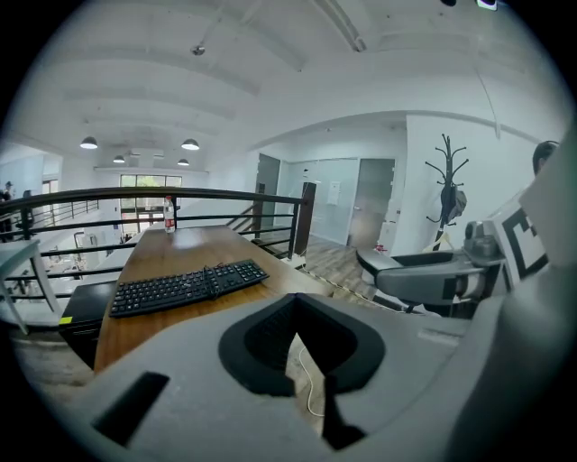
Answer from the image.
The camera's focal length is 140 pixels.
(1) Depth check: which is nearer the camera, the surface at (x=306, y=244) or the surface at (x=328, y=309)?
Solution: surface at (x=328, y=309)
(2) Estimate how far from the lens the surface at (x=331, y=147) is. Answer in feet. Leave out the unit.
Solution: 11.4
(3) The surface at (x=240, y=211): how much farther than the surface at (x=298, y=267)? Answer in feet. Leave out the unit.
Solution: 2.7
(4) Which one is more distant from the lens: the surface at (x=201, y=297) or the surface at (x=343, y=271)?
Solution: surface at (x=343, y=271)
(5) What's the as-the-crow-flies distance from the surface at (x=328, y=309) to the surface at (x=298, y=267)? Answer in feet. Leave out the unit.
Solution: 6.4
